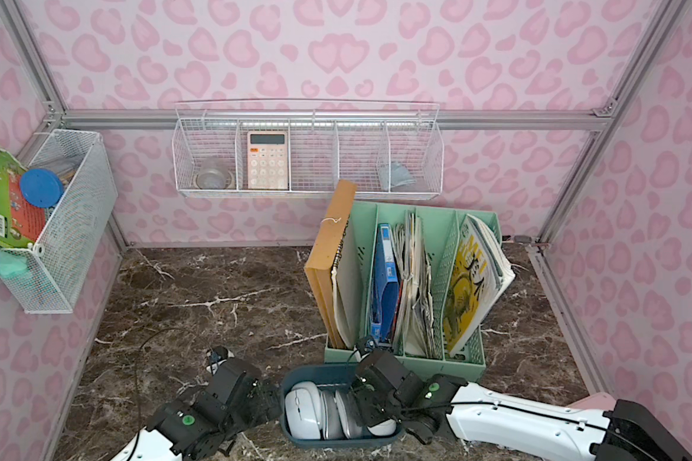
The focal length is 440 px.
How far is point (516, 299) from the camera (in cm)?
110.8
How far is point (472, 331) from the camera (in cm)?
93.6
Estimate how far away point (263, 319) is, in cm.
107.5
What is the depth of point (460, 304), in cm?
96.0
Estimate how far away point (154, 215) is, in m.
1.20
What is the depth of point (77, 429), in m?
0.90
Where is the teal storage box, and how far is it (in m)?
(322, 373), 0.951 m
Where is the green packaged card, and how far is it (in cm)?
(5, 216), 70.7 cm
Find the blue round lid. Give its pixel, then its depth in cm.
(41, 188), 76.1 cm
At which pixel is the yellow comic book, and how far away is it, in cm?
(485, 268), 84.4 cm
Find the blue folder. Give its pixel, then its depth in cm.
(384, 322), 97.4 cm
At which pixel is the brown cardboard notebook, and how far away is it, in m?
(319, 268), 0.734 m
